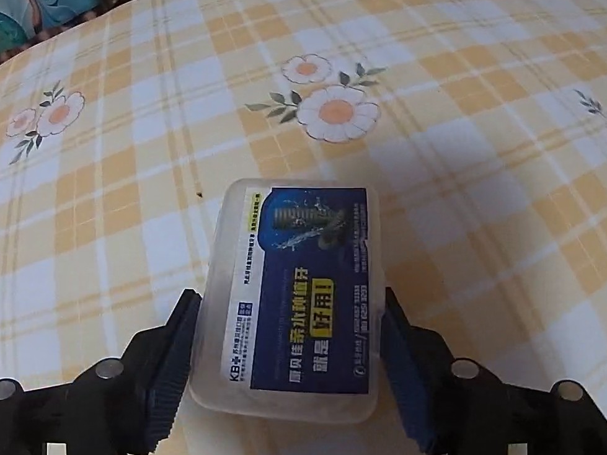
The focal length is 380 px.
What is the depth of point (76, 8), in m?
0.290
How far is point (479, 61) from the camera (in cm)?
19.4
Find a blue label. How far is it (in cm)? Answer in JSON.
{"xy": [313, 315], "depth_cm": 10.3}
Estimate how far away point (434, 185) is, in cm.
15.3
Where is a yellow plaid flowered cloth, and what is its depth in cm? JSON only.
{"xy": [565, 161], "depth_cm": 15.1}
